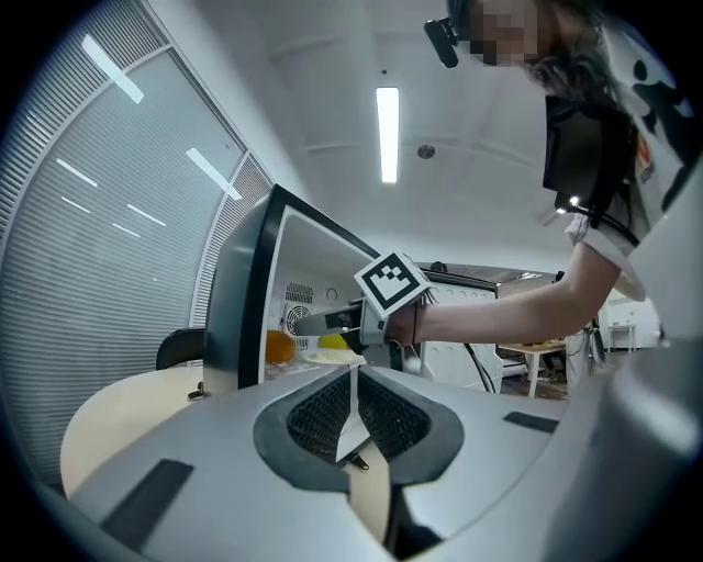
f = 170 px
camera-to-spot at (377, 282) distance:
0.19m
camera-to-spot at (319, 308) distance:
0.49m
camera-to-spot at (455, 224) distance:
2.63m
camera-to-spot at (254, 395) distance:
0.06m
camera-to-spot at (436, 205) distance:
2.76m
camera-to-spot at (456, 260) distance:
2.53m
the spot at (476, 201) depth estimate:
2.64m
